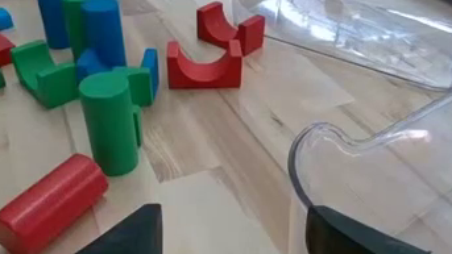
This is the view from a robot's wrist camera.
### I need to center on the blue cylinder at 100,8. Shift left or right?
left

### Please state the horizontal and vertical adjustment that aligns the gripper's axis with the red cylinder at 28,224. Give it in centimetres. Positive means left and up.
10.4, -5.8

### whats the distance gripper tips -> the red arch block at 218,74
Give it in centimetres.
25.8

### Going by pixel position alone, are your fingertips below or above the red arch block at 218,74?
below

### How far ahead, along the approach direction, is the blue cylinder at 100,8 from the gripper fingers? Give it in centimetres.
25.7

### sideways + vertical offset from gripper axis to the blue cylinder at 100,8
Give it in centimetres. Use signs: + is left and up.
9.5, 4.2

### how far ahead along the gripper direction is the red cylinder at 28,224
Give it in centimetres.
9.6

